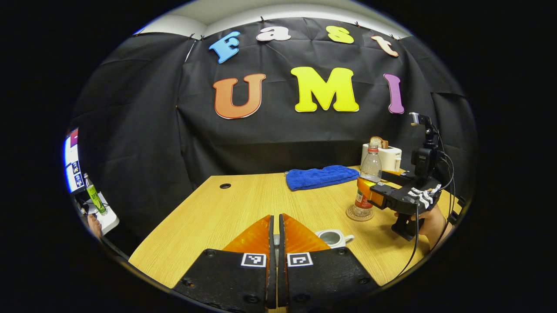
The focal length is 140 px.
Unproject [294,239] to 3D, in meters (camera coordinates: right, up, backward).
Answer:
(0.014, -0.071, -0.092)

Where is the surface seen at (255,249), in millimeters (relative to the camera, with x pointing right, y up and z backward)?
(-15, -71, -78)

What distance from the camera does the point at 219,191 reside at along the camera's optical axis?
1.744 feet

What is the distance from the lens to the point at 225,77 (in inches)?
24.82

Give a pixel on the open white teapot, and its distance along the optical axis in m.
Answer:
[332, 238], 0.203 m

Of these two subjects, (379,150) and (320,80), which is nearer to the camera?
(379,150)

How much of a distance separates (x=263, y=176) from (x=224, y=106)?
1.549 feet

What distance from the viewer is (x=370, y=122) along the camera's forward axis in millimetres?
589

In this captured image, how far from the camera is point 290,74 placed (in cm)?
59.0

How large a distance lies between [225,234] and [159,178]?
0.568m

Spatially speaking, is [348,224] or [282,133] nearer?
[348,224]

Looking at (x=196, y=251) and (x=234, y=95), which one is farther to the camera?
(x=234, y=95)

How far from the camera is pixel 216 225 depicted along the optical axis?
31.4 cm

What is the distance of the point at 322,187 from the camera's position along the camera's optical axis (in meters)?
0.525

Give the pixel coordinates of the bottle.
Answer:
[367,182]

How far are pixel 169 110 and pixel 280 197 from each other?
2.633 ft

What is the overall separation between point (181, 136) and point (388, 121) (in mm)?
1201

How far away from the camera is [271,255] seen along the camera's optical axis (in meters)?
0.070

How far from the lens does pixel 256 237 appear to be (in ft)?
0.311
